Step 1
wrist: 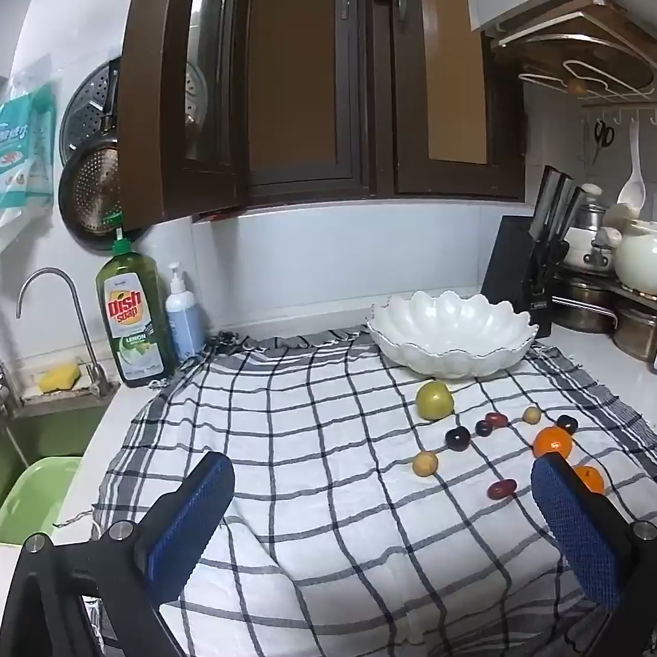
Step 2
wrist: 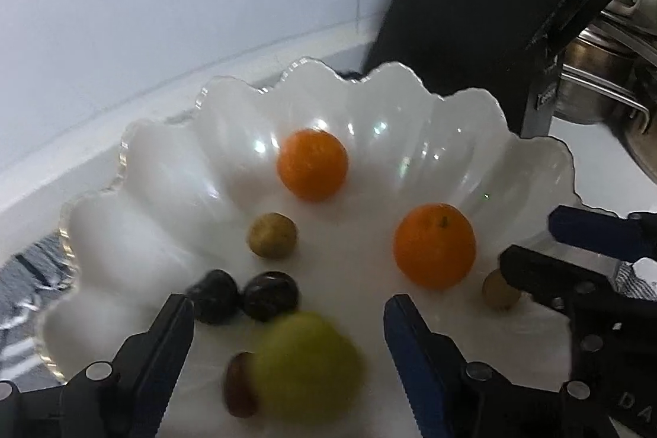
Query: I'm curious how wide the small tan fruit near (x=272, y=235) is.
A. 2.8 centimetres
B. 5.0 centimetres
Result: A. 2.8 centimetres
